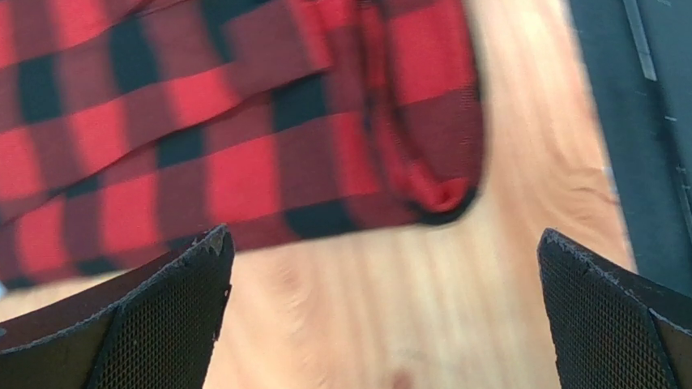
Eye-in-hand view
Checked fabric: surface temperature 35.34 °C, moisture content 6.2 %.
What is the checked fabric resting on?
The checked fabric is resting on a light wooden surface.
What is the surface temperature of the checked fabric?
35.34 °C
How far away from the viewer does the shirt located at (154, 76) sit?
28.7 cm
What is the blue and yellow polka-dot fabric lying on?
The fabric is red and black checked, and it's on a wooden surface.
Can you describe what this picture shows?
A slightly blurry view of a red and black checked piece of fabric on a light wooden surface, with two dark textured gripper fingers at the bottom and a dark object along the right edge.
